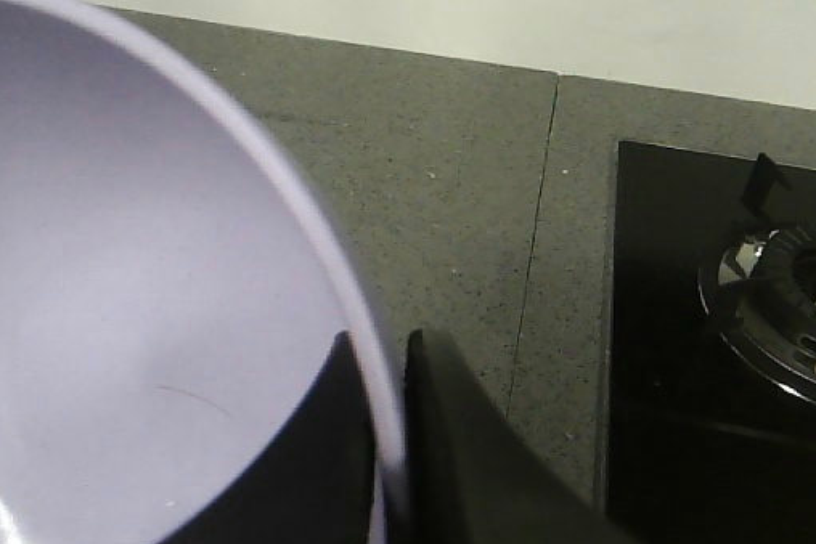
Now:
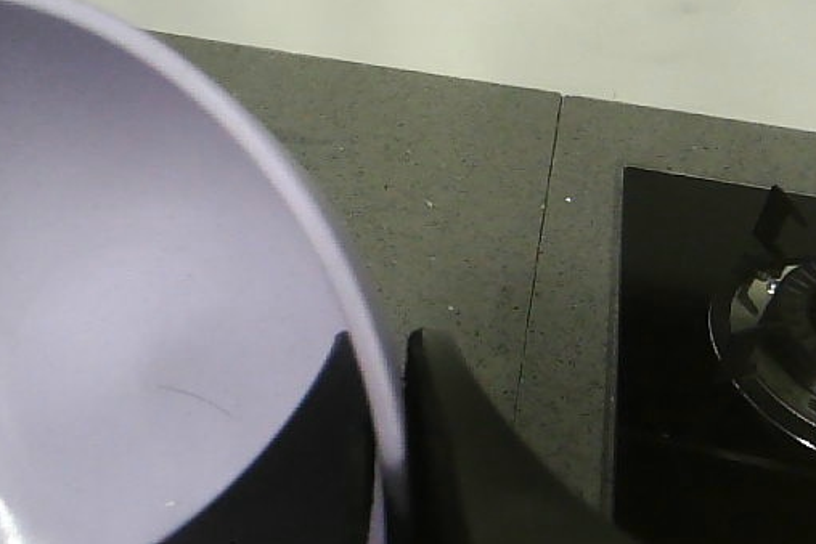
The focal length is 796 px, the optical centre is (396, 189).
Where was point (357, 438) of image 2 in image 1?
on the gripper
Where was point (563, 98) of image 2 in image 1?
[559, 77]
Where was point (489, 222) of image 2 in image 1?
[489, 191]
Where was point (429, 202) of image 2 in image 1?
[431, 174]
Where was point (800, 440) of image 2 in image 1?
[786, 388]
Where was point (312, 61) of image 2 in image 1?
[316, 42]
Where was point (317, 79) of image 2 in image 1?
[321, 59]
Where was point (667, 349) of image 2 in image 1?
[659, 306]
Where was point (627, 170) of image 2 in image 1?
[621, 144]
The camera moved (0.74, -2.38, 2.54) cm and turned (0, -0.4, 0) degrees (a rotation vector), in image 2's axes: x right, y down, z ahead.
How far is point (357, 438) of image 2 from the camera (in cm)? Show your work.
Same point in image 1: it moves with the camera, so can't triangulate
Depth ≈ 8.5 cm
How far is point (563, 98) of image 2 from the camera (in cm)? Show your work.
Same point in image 1: (559, 77)
Lens distortion: small
Without the rotation = (559, 77) rotated by (0, 0.4, 0) degrees = (565, 77)
Parallax in y = 77 - 98 = -21 px
Pixels from centre = 77 - 189 = -112 px
Depth = (focal length · move down - pixels from centre · move ahead) / parallax = (796 · (-2.38) - (-112) · 2.54) / (-21) = (-1894.48 - (-284.48)) / (-21) = -1610 / (-21) = 76.7 cm
